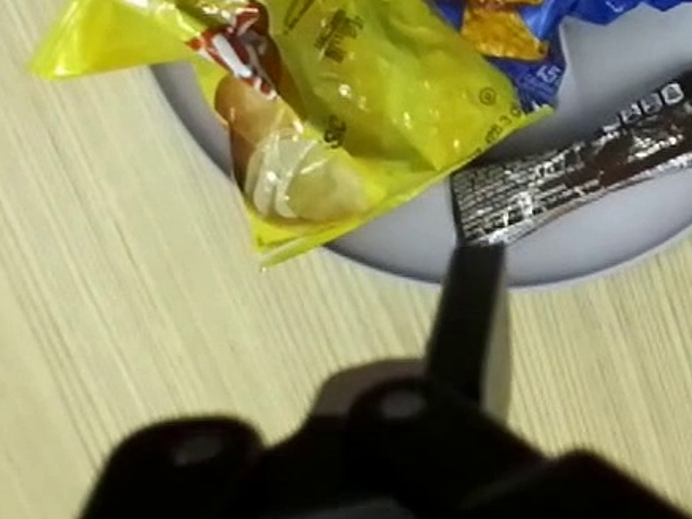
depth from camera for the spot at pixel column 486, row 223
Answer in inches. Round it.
about 18 inches
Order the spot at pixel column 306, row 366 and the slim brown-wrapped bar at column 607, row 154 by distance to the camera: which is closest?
the slim brown-wrapped bar at column 607, row 154
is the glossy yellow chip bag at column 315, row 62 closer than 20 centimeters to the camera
no
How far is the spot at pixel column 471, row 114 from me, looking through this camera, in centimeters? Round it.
about 43 centimeters
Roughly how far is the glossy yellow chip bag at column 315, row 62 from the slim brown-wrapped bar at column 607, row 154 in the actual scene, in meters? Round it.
about 0.12 meters
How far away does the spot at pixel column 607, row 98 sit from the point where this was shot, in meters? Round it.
about 0.43 meters
